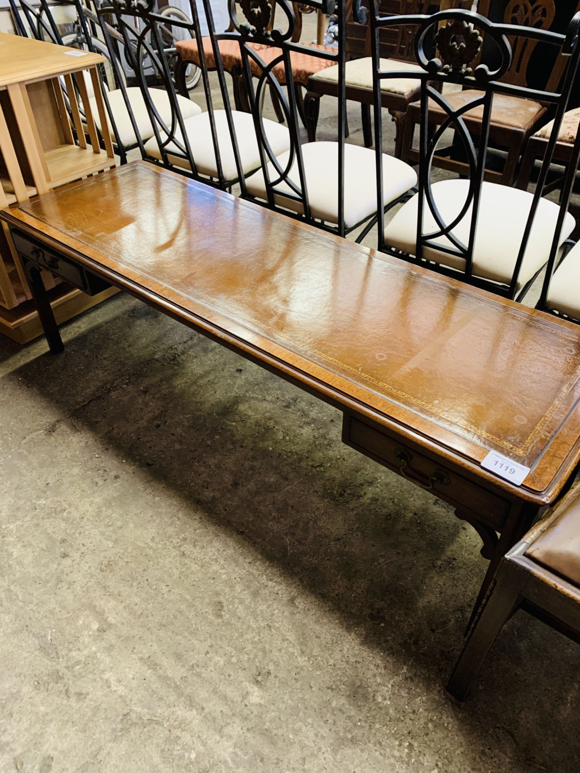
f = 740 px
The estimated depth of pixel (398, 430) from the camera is 121 cm.
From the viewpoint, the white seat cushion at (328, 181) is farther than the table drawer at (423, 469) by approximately 64 cm.
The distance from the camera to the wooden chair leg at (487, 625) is 120 cm.
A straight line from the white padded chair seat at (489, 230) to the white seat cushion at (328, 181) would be 45 cm long.
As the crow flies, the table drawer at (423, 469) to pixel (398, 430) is 8 cm.
